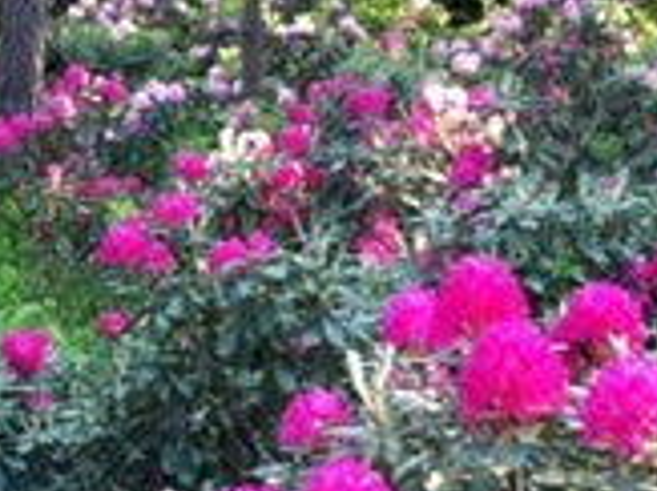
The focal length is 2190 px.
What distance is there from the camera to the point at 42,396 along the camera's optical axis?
6353mm

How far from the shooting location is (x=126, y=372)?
594cm

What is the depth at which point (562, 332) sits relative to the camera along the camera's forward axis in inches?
149

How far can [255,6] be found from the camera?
49.7 feet

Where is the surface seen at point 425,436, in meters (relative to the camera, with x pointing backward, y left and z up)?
(-3.33, -0.14, -0.29)

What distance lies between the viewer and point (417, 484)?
3.29 meters

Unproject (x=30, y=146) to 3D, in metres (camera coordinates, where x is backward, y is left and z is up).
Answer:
(-11.84, 1.61, 0.54)

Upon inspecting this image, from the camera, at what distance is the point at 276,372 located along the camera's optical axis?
5717mm

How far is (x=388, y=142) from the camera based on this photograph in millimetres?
9811

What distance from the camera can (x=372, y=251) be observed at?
6.48 m

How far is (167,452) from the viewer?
18.8ft
